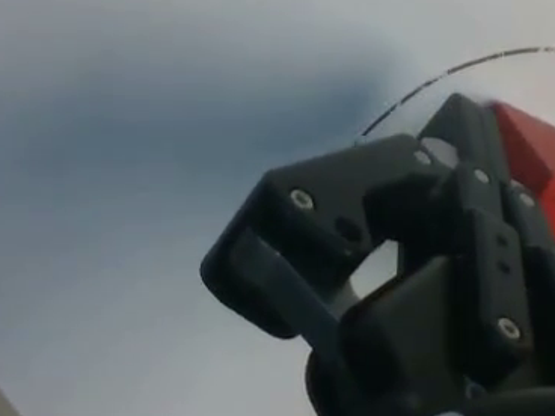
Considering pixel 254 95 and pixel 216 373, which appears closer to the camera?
pixel 254 95

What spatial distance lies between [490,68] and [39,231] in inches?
6.21

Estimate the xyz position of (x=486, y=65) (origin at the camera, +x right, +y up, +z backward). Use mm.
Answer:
(68, 47, -301)

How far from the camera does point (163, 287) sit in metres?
0.331

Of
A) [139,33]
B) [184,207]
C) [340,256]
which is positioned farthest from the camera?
[184,207]

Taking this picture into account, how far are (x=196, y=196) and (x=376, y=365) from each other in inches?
7.24

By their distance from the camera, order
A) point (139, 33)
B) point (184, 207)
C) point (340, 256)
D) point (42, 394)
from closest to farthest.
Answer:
1. point (340, 256)
2. point (139, 33)
3. point (184, 207)
4. point (42, 394)

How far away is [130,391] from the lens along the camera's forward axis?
0.356 meters

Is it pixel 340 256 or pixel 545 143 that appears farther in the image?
pixel 545 143

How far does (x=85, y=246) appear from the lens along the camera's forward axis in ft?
1.037

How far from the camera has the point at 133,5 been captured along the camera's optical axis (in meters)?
0.274

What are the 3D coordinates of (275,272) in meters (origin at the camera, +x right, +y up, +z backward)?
(0.000, -0.011, -0.160)

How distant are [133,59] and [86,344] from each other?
0.371 feet

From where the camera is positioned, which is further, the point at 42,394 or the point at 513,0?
the point at 42,394

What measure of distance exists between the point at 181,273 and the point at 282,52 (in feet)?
0.294

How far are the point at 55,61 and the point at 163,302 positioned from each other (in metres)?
0.097

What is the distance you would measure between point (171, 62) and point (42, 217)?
69 millimetres

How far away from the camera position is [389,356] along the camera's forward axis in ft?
0.442

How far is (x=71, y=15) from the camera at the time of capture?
0.273 m

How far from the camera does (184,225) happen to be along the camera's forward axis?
31.8 cm

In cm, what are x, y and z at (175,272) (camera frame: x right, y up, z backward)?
(-3.6, -2.3, -32.8)

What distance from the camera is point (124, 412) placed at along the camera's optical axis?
1.184 ft

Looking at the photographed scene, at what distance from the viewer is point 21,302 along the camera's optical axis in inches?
12.79
